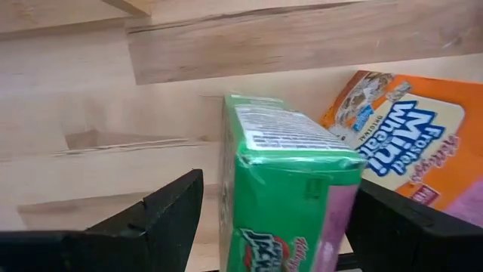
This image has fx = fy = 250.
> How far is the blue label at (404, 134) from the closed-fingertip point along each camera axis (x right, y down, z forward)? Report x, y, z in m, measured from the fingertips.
0.067, -0.019, 0.008
